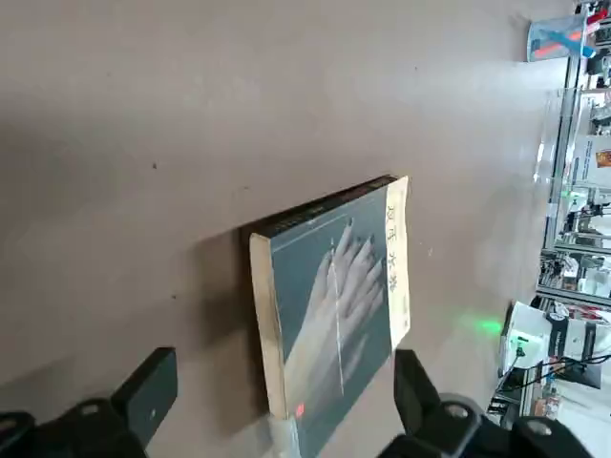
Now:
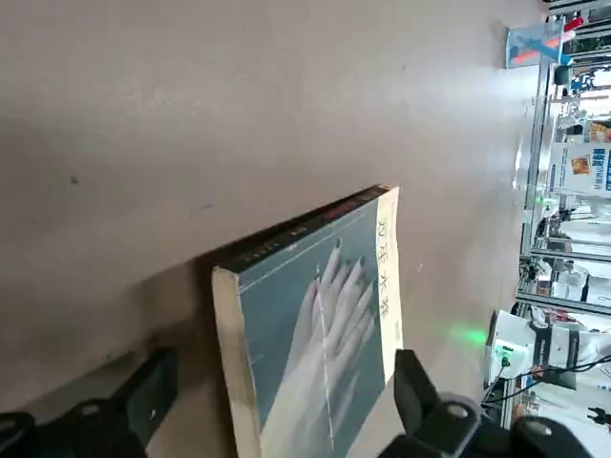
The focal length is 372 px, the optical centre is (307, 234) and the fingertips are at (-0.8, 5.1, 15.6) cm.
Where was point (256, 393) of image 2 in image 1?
[281, 331]
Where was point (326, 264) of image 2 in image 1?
[339, 238]
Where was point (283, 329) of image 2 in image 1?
[303, 287]
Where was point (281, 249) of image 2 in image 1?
[303, 222]
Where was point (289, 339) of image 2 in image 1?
[308, 295]
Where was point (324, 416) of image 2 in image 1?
[335, 365]
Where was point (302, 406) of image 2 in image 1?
[317, 353]
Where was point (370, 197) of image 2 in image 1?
[380, 185]
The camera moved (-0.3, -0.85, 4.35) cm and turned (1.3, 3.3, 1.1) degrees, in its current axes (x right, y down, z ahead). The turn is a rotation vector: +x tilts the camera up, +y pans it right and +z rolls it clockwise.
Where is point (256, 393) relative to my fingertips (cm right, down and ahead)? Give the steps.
Same point in image 1: (281, 331)
Lens distortion: small
With the camera's turn undone = (281, 331) rotated by (-1.3, -3.3, -1.1) degrees = (261, 341)
Disparity in y = 341 − 393 = -52 px
Pixels from centre = 341 − 234 = 107 px
Depth = (focal length × move down − pixels from centre × move ahead) ÷ disparity = (372 × (-0.85) − 107 × 4.35) ÷ (-52) = (-316.2 − 465.45) ÷ (-52) = -781.65 ÷ (-52) = 15.0 cm
Right of the camera = (x − centre x) × depth ÷ focal length = (256 − 307) × 15.0 ÷ 372 = -2.1 cm
Down from the camera = (y − centre y) × depth ÷ focal length = (393 − 234) × 15.0 ÷ 372 = 6.4 cm
From the fingertips = (right, down, depth) − fingertips = (-2.1, 6.4, 15.0) − (-0.8, 5.1, 15.6) = (-1.3, 1.3, -0.6) cm
Between the fingers? maybe
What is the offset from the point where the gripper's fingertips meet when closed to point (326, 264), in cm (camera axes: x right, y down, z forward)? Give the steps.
Same point in image 1: (339, 238)
Lens distortion: small
With the camera's turn undone = (339, 238) rotated by (-1.3, -3.3, -1.1) degrees = (318, 246)
Disparity in y = 246 − 264 = -18 px
Pixels from centre = 246 − 234 = 12 px
Depth = (focal length × move down − pixels from centre × move ahead) ÷ disparity = (372 × (-0.85) − 12 × 4.35) ÷ (-18) = (-316.2 − 52.2) ÷ (-18) = -368.4 ÷ (-18) = 20.5 cm
Right of the camera = (x − centre x) × depth ÷ focal length = (326 − 307) × 20.5 ÷ 372 = 1.0 cm
Down from the camera = (y − centre y) × depth ÷ focal length = (264 − 234) × 20.5 ÷ 372 = 1.7 cm
From the fingertips = (right, down, depth) − fingertips = (1.0, 1.7, 20.5) − (-0.8, 5.1, 15.6) = (1.8, -3.4, 4.9) cm
Between the fingers? no
